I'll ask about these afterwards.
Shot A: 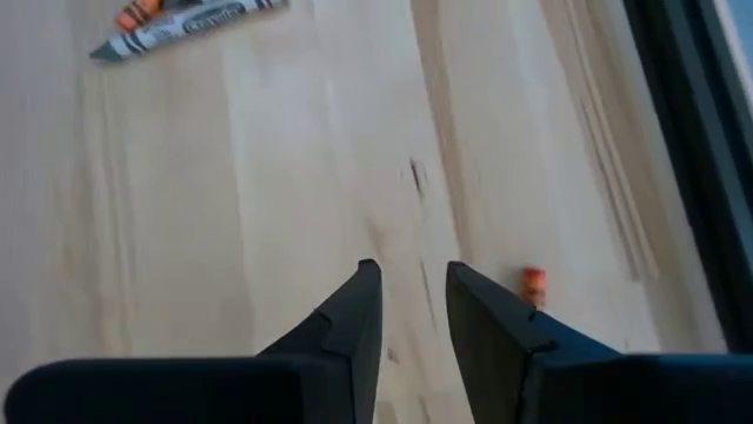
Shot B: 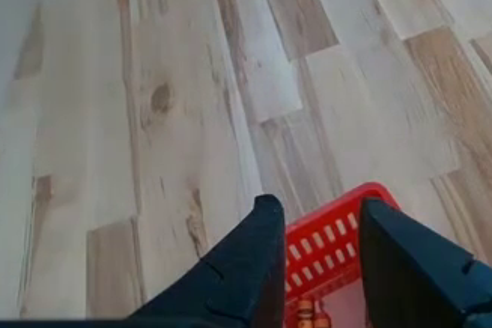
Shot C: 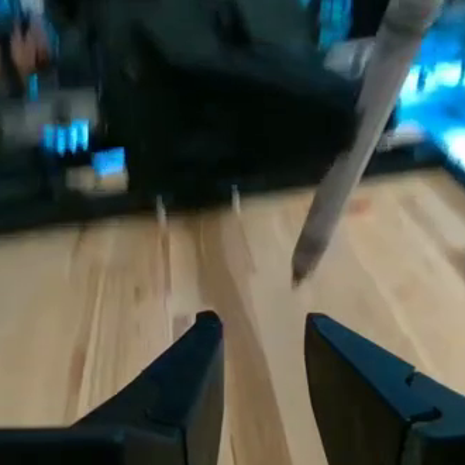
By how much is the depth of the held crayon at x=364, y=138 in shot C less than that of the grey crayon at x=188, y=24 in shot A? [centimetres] 7
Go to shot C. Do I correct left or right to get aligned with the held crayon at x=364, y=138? right
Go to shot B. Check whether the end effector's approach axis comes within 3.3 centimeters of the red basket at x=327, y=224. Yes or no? no
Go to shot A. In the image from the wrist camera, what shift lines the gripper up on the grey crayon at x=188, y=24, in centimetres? left: 10 and up: 7
